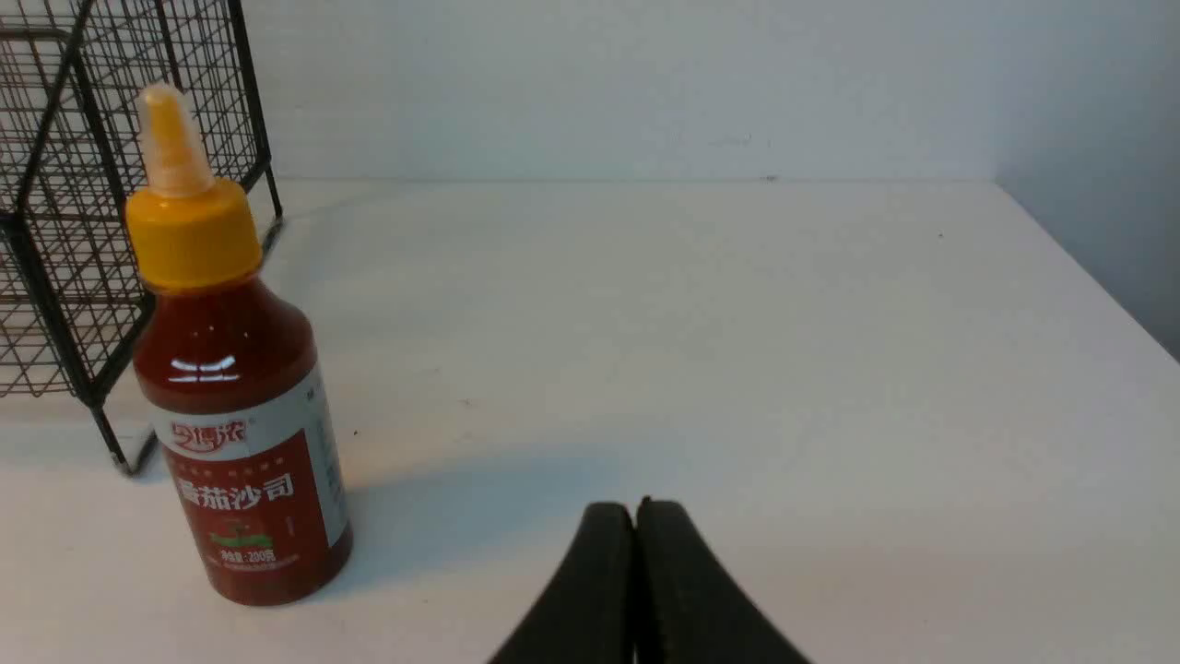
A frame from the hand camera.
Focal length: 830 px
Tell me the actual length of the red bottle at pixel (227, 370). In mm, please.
Somewhere around 170 millimeters.
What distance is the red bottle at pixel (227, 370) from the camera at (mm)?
I'd say 238 millimeters.
